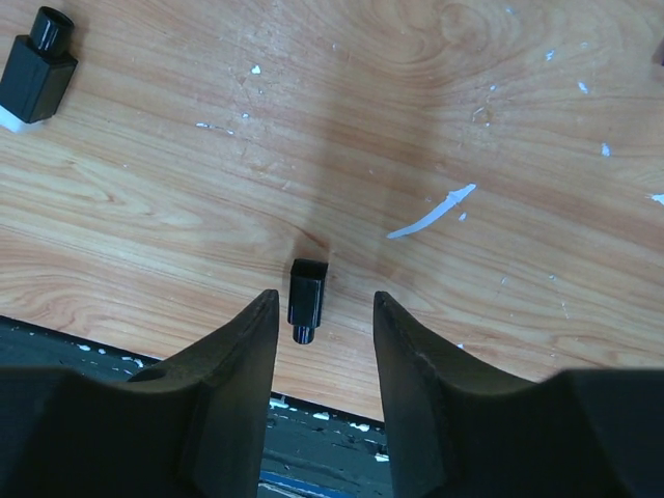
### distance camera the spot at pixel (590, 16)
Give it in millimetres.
105

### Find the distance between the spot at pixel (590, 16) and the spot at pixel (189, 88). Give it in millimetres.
116

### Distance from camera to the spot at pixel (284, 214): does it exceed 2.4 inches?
yes

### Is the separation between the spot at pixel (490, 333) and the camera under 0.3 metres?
yes

